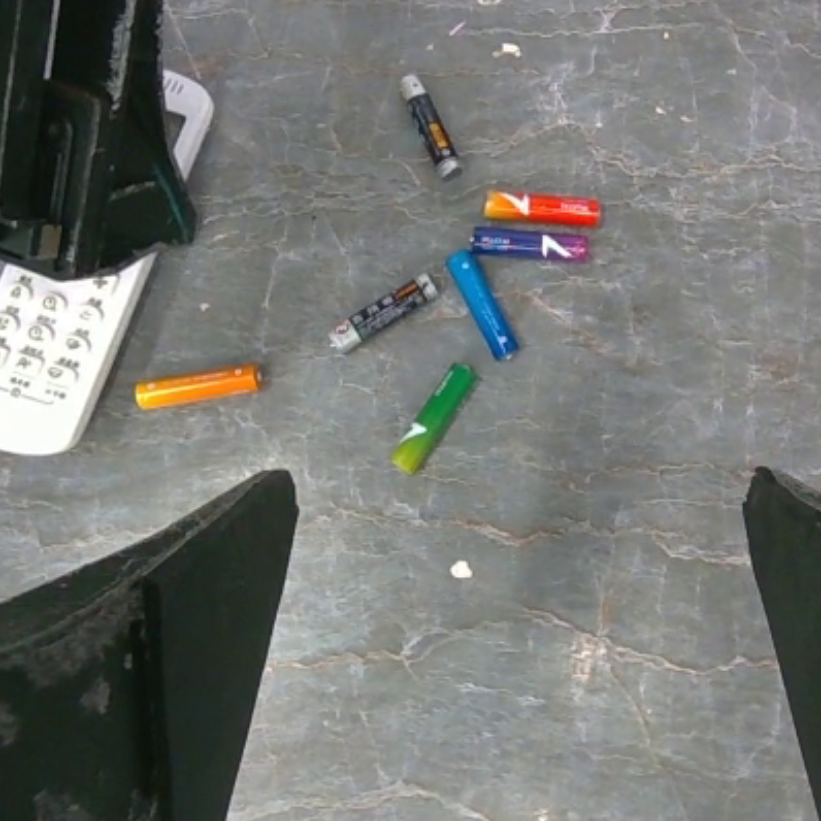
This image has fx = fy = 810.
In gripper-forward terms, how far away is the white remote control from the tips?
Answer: 10.2 cm.
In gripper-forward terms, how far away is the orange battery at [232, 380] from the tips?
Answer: 10.6 cm.
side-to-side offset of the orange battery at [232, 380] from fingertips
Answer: Left 10.2 cm.
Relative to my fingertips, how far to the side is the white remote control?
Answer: Left 16.3 cm.
